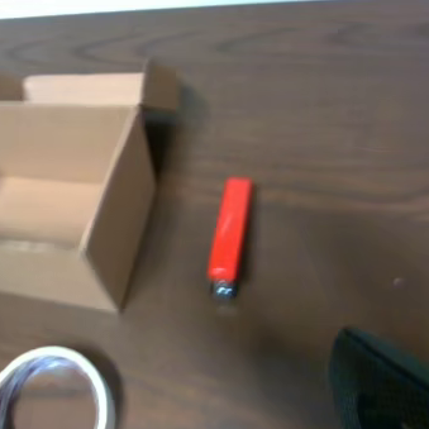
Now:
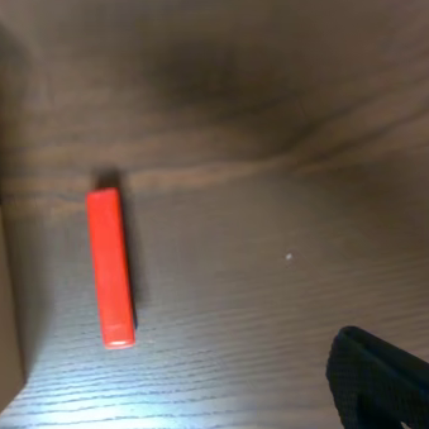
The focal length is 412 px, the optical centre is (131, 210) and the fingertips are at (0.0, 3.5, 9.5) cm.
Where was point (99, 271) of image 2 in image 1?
[221, 225]
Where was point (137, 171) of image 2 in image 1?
[269, 188]
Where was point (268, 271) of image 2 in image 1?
[373, 286]
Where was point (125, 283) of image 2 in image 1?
[238, 244]
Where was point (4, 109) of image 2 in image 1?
[181, 135]
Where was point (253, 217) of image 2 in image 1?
[366, 241]
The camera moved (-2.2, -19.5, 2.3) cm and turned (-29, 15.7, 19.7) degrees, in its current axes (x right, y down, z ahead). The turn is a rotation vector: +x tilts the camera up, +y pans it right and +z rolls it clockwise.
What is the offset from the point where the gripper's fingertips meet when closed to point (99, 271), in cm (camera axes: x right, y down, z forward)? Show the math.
In image 1: (221, 225)
Lens distortion: small
Corrected for the turn = (221, 225) rotated by (29, -15.7, -19.7) degrees = (71, -10)
Disparity in y = -10 - 271 = -281 px
Pixels from centre = -10 - 210 = -220 px
Depth = (focal length · move down - pixels from centre · move ahead) / disparity = (412 · (-19.5) - (-220) · 2.3) / (-281) = (-8034 - (-506)) / (-281) = -7528 / (-281) = 26.8 cm
Right of the camera = (x - centre x) · depth / focal length = (99 - 131) · 26.8 / 412 = -2.1 cm
Down from the camera = (y - centre y) · depth / focal length = (271 - 210) · 26.8 / 412 = 4.0 cm
From the fingertips = (right, down, depth) - fingertips = (-2.1, 4.0, 26.8) - (0.0, 3.5, 9.5) = (-2.1, 0.5, 17.3) cm
Would the fingertips close on that exact spot? no
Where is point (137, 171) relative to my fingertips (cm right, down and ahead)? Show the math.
In image 1: (269, 188)
Lens distortion: small
Corrected for the turn = (269, 188) rotated by (29, -15.7, -19.7) degrees = (109, -73)
Disparity in y = -73 - 171 = -244 px
Pixels from centre = -73 - 210 = -283 px
Depth = (focal length · move down - pixels from centre · move ahead) / disparity = (412 · (-19.5) - (-283) · 2.3) / (-244) = (-8034 - (-650.9)) / (-244) = -7383.1 / (-244) = 30.3 cm
Right of the camera = (x - centre x) · depth / focal length = (137 - 131) · 30.3 / 412 = 0.4 cm
Down from the camera = (y - centre y) · depth / focal length = (171 - 210) · 30.3 / 412 = -2.9 cm
From the fingertips = (right, down, depth) - fingertips = (0.4, -2.9, 30.3) - (0.0, 3.5, 9.5) = (0.4, -6.4, 20.8) cm
Would the fingertips close on that exact spot? no
